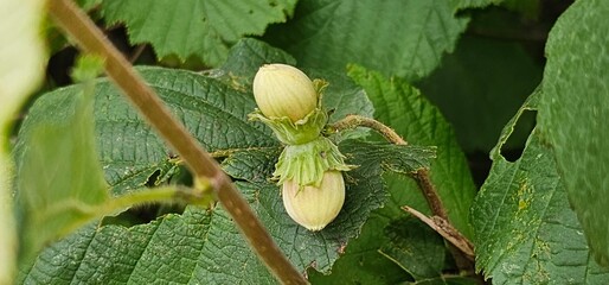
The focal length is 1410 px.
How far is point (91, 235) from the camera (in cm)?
39.8
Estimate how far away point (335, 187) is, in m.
0.360
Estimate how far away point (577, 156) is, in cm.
31.2
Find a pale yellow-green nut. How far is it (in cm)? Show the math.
Pixel: (284, 92)
Endpoints: (254, 77), (315, 107)
Size in the image = √((315 − 254)² + (107 − 77)²) = 68 px
Real size ≈ 1.7 cm
Distance = focal length × real size ÷ size in the image = 1410 × 1.7 ÷ 68 = 35.2 cm
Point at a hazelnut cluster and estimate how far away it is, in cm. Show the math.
Pixel: (301, 144)
Endpoints: (277, 64), (325, 226)
Size in the image = √((325 − 277)² + (226 − 64)²) = 169 px
Real size ≈ 4.3 cm
Distance = focal length × real size ÷ size in the image = 1410 × 4.3 ÷ 169 = 35.9 cm
